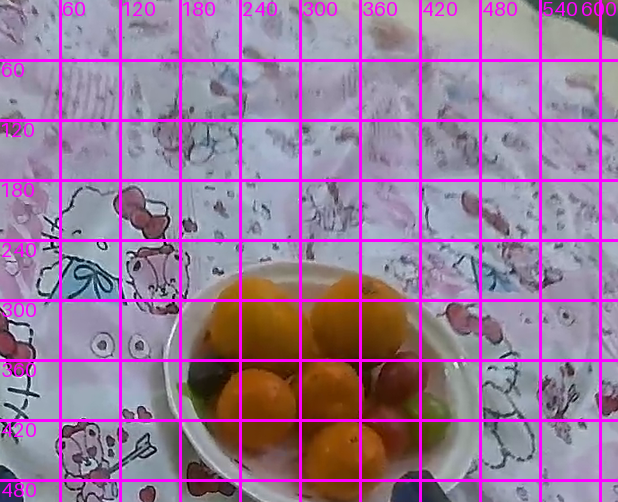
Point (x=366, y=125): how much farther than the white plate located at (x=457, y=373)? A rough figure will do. 214 millimeters
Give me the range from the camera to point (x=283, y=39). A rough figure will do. 736 millimeters
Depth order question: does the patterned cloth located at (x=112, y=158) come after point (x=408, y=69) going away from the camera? nope
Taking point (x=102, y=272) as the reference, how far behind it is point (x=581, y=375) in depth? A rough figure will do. 57 millimeters
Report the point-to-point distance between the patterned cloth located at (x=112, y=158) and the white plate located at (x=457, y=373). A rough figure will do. 330 millimeters
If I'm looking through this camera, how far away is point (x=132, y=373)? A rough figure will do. 294 millimeters
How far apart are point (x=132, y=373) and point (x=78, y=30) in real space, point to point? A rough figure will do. 467 millimeters
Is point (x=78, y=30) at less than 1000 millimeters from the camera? yep
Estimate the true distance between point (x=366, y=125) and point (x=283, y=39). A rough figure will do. 252 millimeters
